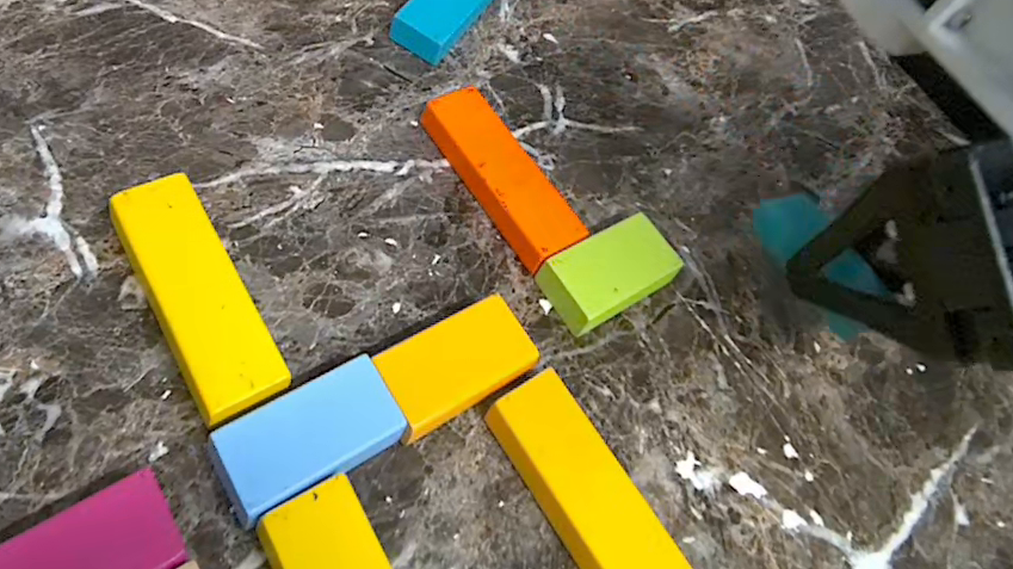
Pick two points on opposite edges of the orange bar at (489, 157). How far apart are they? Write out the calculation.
Real size ≈ 8.8 cm
Opposite edges: (444, 95), (558, 251)
Apparent size = √((558 - 444)² + (251 - 95)²) = 193 px
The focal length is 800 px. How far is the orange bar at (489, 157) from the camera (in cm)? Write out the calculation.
Depth = focal length × real size / apparent size = 800 × 8.8 / 193 = 36.5 cm
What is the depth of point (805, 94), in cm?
47.9
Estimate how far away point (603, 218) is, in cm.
37.7
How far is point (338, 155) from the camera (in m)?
0.36
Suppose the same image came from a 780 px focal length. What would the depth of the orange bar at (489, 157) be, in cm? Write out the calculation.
Depth = focal length × real size / apparent size = 780 × 8.8 / 193 = 35.6 cm
